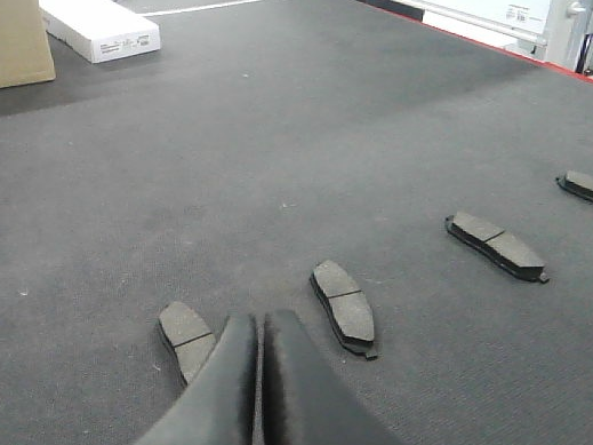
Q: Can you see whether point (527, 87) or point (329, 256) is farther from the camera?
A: point (527, 87)
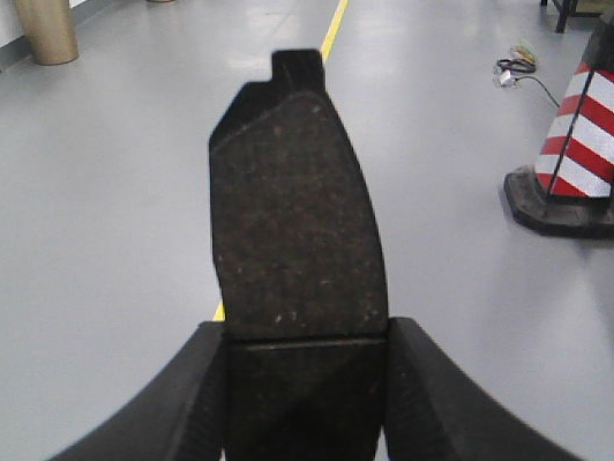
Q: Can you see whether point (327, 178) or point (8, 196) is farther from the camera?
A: point (8, 196)
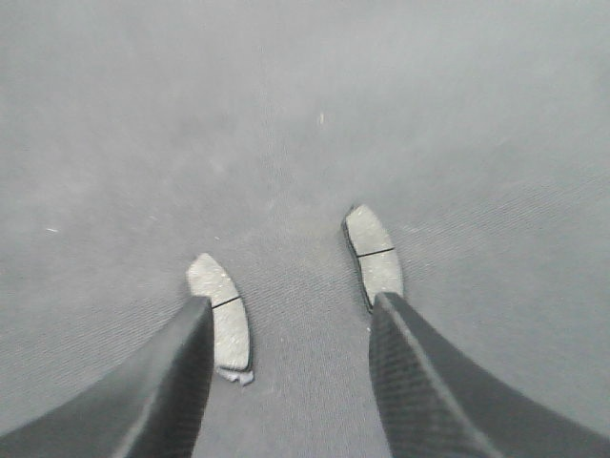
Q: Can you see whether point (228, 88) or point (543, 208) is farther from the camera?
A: point (228, 88)
